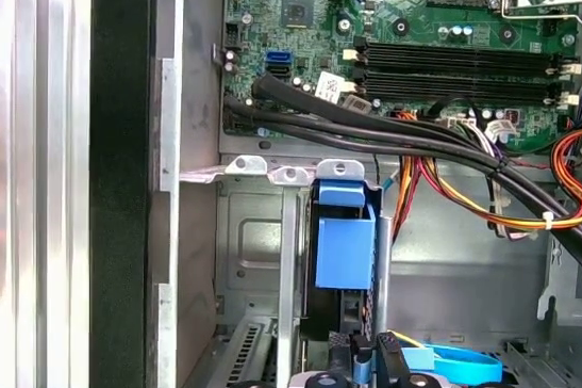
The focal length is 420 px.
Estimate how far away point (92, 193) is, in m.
0.135
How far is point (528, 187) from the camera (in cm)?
22.9
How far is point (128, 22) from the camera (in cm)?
13.2
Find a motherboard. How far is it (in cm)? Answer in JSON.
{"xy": [370, 16], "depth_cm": 28.7}
